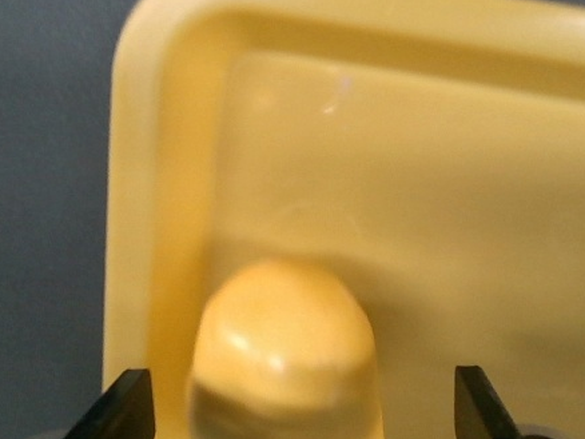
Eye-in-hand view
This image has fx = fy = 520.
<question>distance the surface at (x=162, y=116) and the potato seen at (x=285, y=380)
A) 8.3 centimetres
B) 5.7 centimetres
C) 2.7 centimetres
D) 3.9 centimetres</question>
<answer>A</answer>
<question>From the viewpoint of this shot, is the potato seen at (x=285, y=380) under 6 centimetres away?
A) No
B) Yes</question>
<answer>A</answer>
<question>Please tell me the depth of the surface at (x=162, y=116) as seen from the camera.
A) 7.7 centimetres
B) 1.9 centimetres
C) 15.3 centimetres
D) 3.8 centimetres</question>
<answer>C</answer>
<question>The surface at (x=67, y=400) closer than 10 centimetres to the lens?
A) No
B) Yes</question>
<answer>A</answer>
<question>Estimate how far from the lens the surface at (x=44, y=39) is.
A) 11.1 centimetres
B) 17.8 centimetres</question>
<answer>B</answer>
